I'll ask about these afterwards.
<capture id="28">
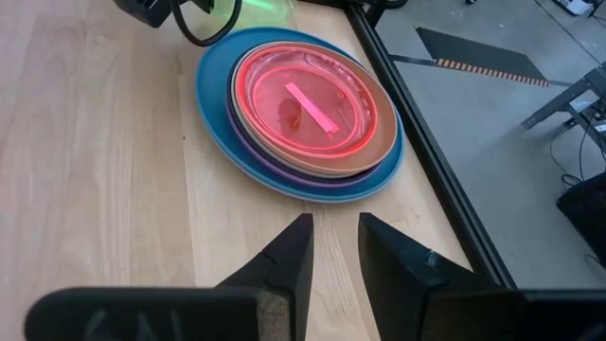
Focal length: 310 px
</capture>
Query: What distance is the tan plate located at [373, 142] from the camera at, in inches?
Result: The depth at the tan plate located at [373, 142] is 13.3 in.
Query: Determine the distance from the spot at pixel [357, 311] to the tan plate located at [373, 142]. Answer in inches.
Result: Straight-line distance, the spot at pixel [357, 311] to the tan plate located at [373, 142]: 6.8 in.
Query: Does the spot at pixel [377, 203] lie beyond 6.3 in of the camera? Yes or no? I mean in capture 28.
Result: yes
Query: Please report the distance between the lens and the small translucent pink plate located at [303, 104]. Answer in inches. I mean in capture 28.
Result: From the lens, the small translucent pink plate located at [303, 104] is about 13.4 in away.
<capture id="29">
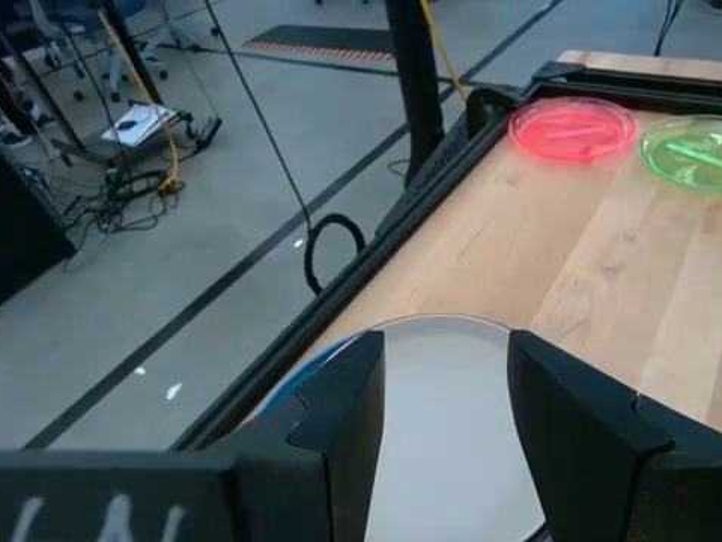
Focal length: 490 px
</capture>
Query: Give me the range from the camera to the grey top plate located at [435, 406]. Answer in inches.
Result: The camera is separated from the grey top plate located at [435, 406] by 14.3 in.
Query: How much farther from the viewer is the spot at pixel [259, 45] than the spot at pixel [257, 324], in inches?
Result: How much farther the spot at pixel [259, 45] is than the spot at pixel [257, 324] from the camera: 84.2 in.
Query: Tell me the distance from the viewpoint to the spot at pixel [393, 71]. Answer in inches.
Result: The distance from the camera to the spot at pixel [393, 71] is 118.9 in.
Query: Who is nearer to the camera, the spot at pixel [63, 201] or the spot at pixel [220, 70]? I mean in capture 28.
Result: Comparing the spot at pixel [63, 201] and the spot at pixel [220, 70], the smaller distance from the camera belongs to the spot at pixel [63, 201].
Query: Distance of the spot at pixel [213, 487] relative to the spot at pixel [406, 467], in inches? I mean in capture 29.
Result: Between the spot at pixel [406, 467] and the spot at pixel [213, 487], the distance is 12.8 in.
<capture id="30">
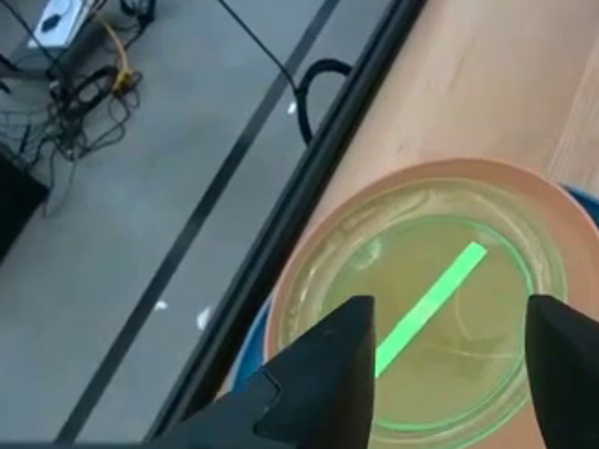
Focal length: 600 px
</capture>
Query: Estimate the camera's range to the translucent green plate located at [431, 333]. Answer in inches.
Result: From where the picture was taken, the translucent green plate located at [431, 333] is about 12.1 in away.
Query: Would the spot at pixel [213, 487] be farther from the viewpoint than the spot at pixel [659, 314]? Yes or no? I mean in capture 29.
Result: no
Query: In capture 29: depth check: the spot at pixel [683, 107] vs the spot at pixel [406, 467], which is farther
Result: Measured from the camera, the farther of the spot at pixel [683, 107] and the spot at pixel [406, 467] is the spot at pixel [683, 107].
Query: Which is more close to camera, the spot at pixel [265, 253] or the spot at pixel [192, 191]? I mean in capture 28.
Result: Of the spot at pixel [265, 253] and the spot at pixel [192, 191], the lower depth value goes to the spot at pixel [265, 253].
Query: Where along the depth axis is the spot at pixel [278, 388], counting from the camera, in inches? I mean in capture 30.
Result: The spot at pixel [278, 388] sits 2.8 in from the camera.
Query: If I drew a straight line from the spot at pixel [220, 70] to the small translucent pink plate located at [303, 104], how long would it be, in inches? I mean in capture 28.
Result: The spot at pixel [220, 70] and the small translucent pink plate located at [303, 104] are 4.2 in apart.
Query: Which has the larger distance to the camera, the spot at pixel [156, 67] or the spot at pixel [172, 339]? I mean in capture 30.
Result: Of the spot at pixel [156, 67] and the spot at pixel [172, 339], the more distant from the viewpoint is the spot at pixel [156, 67].
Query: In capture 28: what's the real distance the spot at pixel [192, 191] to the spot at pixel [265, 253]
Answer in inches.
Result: The spot at pixel [192, 191] and the spot at pixel [265, 253] are 9.2 in apart.
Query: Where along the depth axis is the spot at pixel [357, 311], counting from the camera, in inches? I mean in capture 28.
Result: The spot at pixel [357, 311] has a depth from the camera of 11.0 in.
